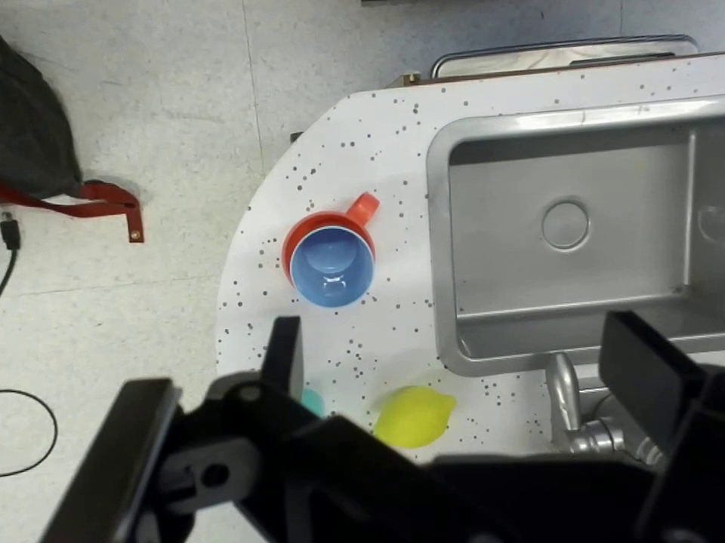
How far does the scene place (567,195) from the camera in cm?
44.1

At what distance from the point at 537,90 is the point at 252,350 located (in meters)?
0.262

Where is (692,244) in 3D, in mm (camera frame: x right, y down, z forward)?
(267, -22, 450)

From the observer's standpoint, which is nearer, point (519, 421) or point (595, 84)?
point (595, 84)

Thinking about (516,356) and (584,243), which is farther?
(584,243)

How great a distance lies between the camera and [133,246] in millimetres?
922

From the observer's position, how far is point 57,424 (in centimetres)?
97.9

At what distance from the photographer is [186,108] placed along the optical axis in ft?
2.894

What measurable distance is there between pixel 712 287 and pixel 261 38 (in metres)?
0.721

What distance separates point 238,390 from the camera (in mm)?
112

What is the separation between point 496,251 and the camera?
44.7 cm

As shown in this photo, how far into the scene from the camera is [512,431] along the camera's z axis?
40.5 cm

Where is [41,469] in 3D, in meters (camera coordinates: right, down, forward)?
(-0.574, 0.355, 0.991)

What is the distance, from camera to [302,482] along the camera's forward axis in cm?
9.0

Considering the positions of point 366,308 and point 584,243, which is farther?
point 584,243

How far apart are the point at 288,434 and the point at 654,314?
0.421 metres

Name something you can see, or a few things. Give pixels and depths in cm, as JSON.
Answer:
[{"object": "white black-speckled bench", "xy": [347, 161], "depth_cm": 38.1}, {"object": "rectangular grey metal-look sink", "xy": [442, 249], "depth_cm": 38.6}]

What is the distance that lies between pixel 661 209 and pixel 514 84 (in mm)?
176
